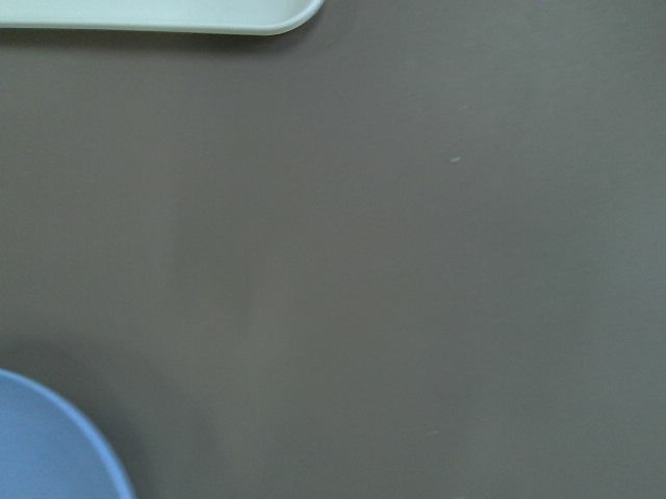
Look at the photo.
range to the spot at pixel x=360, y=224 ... 0.27 m
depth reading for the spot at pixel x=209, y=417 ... 0.27 m
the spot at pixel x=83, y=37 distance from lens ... 0.30 m
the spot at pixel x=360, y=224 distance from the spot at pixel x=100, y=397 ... 0.18 m
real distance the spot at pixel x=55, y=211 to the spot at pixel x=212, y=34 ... 0.14 m
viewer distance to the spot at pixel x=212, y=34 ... 0.29 m
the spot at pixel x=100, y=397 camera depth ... 0.28 m
